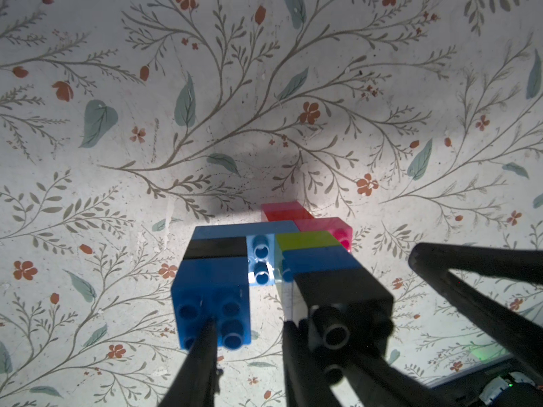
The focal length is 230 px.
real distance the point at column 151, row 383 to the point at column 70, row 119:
0.223 metres
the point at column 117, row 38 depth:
0.138 metres
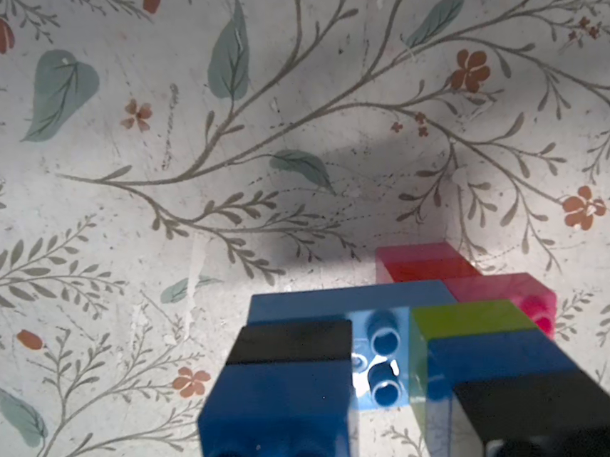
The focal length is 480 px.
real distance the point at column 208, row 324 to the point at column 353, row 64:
0.113 metres
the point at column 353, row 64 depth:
0.179 metres
